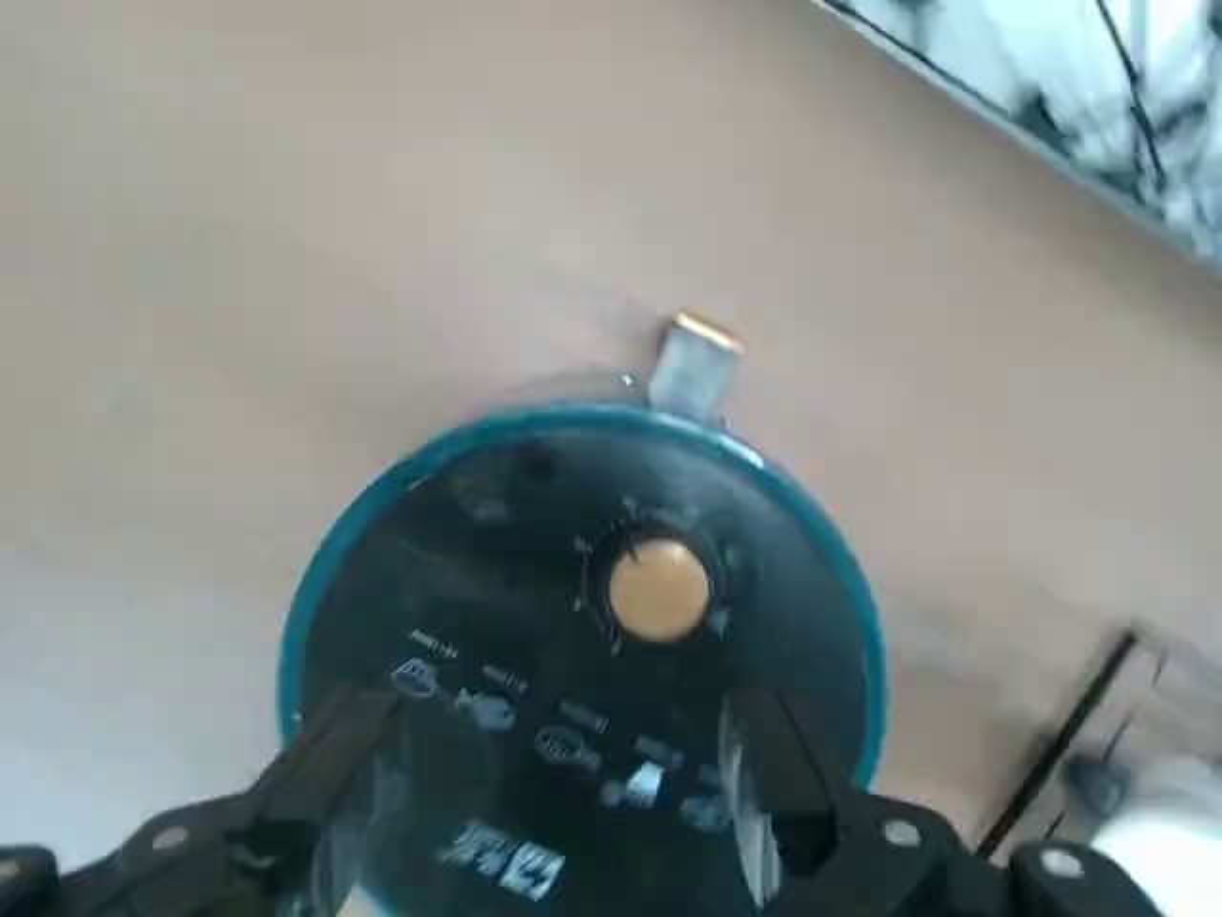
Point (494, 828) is 26 centimeters above the countertop.
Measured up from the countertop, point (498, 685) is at 26 centimeters.
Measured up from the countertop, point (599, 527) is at 26 centimeters.
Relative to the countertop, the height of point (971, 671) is 0 centimeters.
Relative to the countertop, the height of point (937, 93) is 0 centimeters.
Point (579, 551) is 26 centimeters above the countertop.
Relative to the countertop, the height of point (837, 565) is 26 centimeters.
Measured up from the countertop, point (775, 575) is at 26 centimeters.
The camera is 50 centimeters above the countertop.
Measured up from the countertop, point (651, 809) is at 26 centimeters.
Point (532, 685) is 26 centimeters above the countertop.
